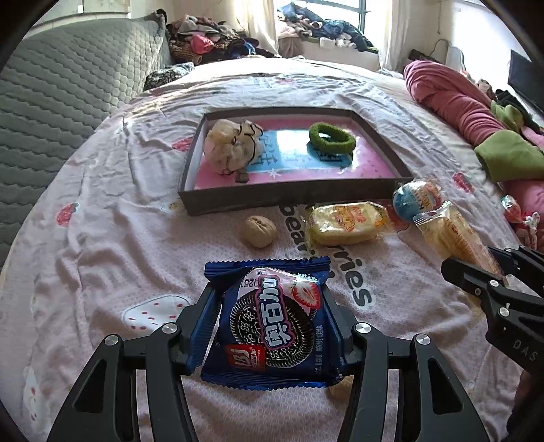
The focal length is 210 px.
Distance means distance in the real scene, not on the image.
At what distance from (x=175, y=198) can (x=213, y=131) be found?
4.34 inches

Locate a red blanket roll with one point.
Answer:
[452, 99]

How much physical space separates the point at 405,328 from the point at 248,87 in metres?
0.669

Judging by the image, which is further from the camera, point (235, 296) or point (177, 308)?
point (177, 308)

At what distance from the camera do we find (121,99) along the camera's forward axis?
2.015 ft

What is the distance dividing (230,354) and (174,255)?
0.455 feet

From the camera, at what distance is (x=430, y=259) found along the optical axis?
0.182m

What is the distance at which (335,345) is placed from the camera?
7.6 centimetres

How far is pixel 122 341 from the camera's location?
6.4 centimetres

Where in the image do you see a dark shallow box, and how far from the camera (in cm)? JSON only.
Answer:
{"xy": [289, 197], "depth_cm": 23.8}

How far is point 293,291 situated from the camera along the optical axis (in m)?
0.097

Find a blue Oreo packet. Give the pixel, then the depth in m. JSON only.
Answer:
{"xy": [272, 326], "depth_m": 0.091}

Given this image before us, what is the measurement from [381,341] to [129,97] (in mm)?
1146

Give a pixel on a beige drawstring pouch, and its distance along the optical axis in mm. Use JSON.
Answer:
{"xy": [233, 146], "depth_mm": 263}

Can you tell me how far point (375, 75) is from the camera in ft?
3.095

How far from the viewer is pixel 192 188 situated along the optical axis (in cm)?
25.0

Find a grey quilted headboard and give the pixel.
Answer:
(61, 85)

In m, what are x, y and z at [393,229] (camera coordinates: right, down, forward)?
(0.145, -0.004, 0.214)

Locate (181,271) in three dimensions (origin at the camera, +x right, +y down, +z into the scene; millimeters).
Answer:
(-83, 37, 185)

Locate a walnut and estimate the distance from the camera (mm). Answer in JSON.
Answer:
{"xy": [258, 231], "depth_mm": 199}

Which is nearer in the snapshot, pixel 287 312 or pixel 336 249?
pixel 287 312

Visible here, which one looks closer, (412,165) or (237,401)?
(237,401)

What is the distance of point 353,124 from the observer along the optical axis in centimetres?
36.5
